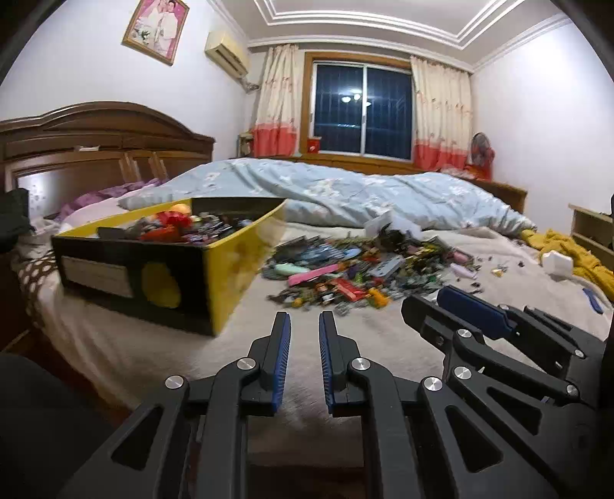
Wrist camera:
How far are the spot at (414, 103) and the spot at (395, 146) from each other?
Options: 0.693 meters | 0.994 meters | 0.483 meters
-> 0.693 meters
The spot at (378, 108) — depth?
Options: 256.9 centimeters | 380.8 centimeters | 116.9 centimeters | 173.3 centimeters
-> 256.9 centimeters
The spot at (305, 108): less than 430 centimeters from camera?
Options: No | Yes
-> Yes
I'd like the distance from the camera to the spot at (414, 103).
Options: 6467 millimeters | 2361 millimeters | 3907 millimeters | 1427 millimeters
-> 2361 millimeters
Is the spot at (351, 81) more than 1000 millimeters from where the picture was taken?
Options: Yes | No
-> Yes
